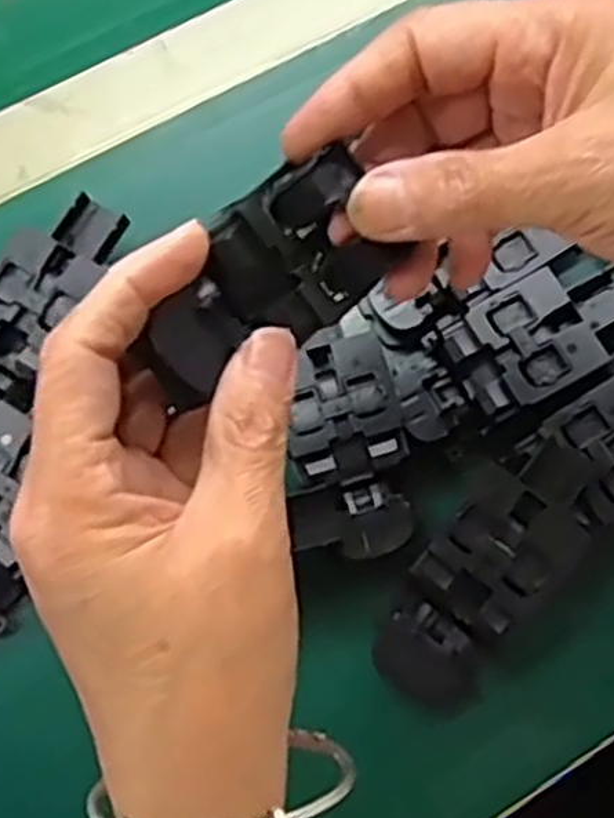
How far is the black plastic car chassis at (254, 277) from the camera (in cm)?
25.5
